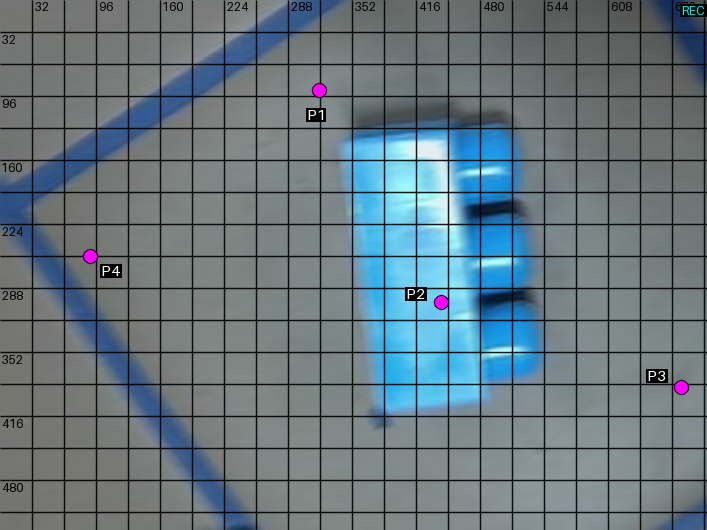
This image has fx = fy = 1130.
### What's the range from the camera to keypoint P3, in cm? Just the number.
41.4

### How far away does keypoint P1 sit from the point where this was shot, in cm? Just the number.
40.5

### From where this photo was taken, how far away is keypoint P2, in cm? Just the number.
38.4

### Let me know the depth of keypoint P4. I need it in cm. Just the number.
43.0

